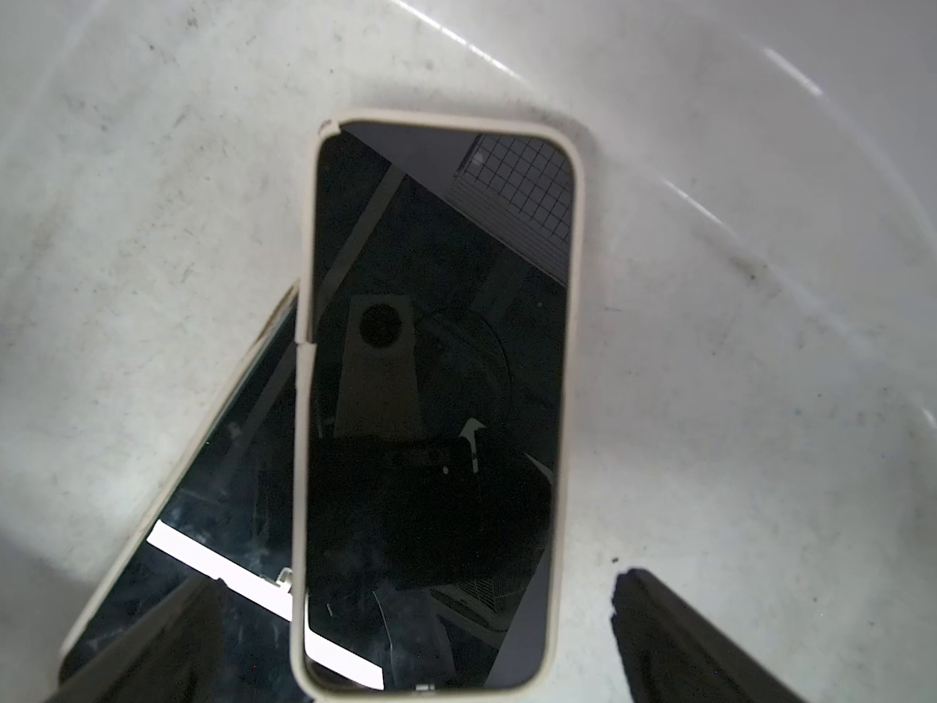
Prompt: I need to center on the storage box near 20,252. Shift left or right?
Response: left

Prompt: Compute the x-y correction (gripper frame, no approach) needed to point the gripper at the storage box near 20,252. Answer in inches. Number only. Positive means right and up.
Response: (-4.7, 2.3)

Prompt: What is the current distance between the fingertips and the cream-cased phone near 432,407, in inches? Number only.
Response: 1.9

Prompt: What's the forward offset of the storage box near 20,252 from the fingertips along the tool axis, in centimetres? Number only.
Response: 6.1

